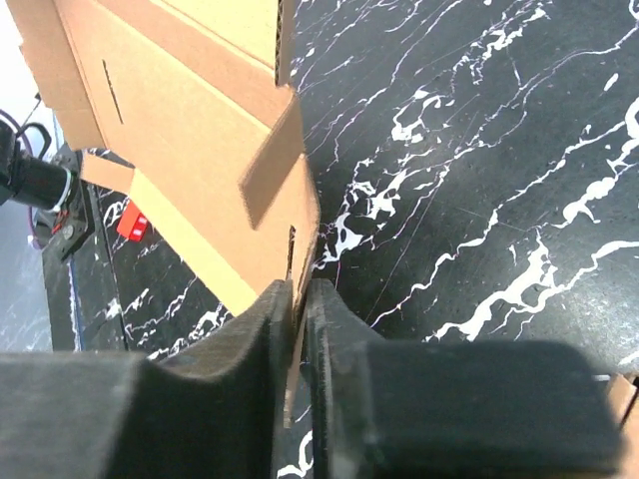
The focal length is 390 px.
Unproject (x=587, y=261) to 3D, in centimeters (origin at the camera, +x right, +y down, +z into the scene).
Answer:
(13.3, 0.9, 19.3)

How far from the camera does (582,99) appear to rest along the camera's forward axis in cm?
21.4

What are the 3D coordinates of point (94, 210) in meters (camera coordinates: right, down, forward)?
(-0.287, -0.042, 0.495)

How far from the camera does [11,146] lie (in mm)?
455

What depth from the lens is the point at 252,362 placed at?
7.2 centimetres

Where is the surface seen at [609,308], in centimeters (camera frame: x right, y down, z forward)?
(13.6, 3.1, 18.3)

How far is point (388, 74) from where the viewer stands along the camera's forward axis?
0.291m

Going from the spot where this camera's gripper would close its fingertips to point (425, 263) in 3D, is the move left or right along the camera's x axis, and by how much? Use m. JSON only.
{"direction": "right", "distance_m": 0.072}

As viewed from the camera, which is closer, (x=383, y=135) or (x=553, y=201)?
(x=553, y=201)

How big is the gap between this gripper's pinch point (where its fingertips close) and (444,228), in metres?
0.124

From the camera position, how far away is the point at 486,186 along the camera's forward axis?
0.230m

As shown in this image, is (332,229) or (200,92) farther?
(332,229)

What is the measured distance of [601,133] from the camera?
0.671ft

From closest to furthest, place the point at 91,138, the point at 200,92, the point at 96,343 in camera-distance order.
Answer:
the point at 200,92
the point at 91,138
the point at 96,343

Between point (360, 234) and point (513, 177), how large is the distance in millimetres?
99

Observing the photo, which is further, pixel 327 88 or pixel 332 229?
pixel 327 88

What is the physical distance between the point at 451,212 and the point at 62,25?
30.8 centimetres

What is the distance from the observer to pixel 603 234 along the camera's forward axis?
0.632ft

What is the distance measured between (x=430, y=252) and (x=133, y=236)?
0.310 meters

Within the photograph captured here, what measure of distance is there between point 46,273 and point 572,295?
1.908 feet

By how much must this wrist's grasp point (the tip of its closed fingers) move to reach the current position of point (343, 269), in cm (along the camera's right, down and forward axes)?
(2.4, 0.1, 11.8)

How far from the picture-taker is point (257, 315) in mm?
102

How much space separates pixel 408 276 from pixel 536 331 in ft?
0.245

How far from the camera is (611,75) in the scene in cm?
20.9

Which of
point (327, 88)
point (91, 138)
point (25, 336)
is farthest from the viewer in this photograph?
point (25, 336)

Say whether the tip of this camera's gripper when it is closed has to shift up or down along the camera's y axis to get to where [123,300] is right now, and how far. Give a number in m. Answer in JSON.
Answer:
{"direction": "down", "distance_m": 0.042}

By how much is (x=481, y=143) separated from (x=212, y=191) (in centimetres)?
16.7
